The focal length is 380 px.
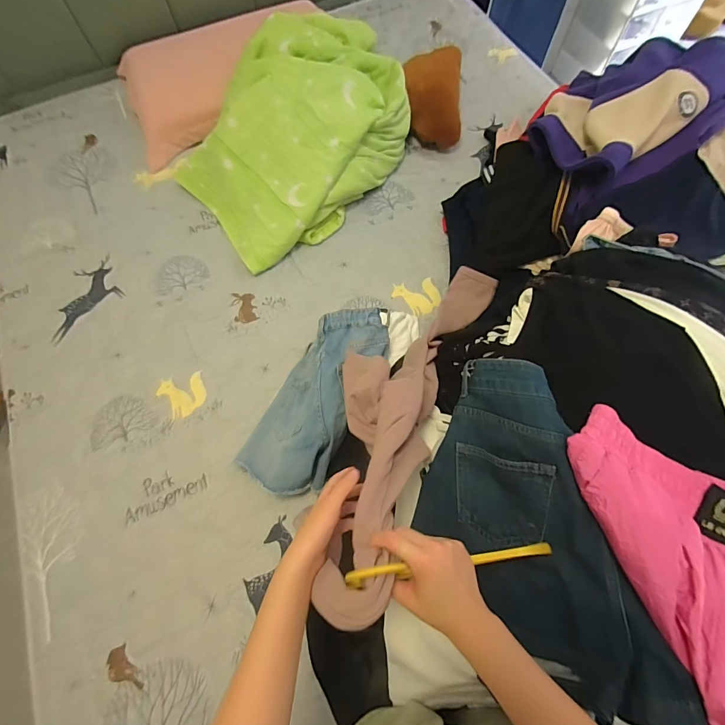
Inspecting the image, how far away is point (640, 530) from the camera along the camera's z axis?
0.379 meters

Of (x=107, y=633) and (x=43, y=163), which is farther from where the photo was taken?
(x=43, y=163)

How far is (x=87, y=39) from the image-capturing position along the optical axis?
4.012ft

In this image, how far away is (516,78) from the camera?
4.077 feet

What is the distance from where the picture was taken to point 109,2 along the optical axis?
119.8 cm

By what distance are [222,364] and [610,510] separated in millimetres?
785

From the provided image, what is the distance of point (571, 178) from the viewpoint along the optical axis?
2.545 ft

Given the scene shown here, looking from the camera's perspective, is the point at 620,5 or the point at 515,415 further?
the point at 620,5

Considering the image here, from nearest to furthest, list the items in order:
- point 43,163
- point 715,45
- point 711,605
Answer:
point 711,605 < point 715,45 < point 43,163

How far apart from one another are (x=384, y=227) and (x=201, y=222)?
1.686 feet

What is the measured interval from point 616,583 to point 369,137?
105.6 centimetres

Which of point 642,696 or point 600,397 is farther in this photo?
point 600,397

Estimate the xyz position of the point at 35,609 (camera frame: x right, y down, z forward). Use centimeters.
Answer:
(-63.1, 47.6, 70.7)

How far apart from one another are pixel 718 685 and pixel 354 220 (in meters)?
1.046

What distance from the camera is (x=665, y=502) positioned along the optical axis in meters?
0.393

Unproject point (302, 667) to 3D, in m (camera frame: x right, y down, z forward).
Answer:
(-0.106, 0.530, 0.640)

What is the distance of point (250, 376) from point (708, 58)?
116.9cm

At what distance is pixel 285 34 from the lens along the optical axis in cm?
106.0

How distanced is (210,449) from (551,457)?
2.188 ft

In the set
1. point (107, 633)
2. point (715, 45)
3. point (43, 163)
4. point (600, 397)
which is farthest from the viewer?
point (43, 163)

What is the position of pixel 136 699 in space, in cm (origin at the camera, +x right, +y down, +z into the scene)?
(-39.8, 59.1, 64.1)

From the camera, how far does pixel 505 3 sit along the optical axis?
1.511m

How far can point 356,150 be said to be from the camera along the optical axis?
3.240 ft
